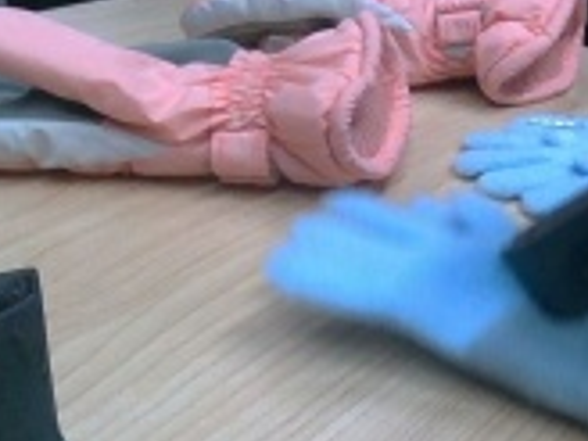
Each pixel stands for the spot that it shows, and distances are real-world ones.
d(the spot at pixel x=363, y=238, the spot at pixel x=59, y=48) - 144 millimeters
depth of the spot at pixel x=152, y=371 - 204 millimeters
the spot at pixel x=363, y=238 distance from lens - 221 millimeters
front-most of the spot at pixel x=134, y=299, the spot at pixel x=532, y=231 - The spot at pixel x=532, y=231
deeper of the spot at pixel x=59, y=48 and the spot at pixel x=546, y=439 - The spot at pixel x=59, y=48
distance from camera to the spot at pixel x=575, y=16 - 381 millimeters
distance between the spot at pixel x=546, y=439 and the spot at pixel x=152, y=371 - 101 millimeters
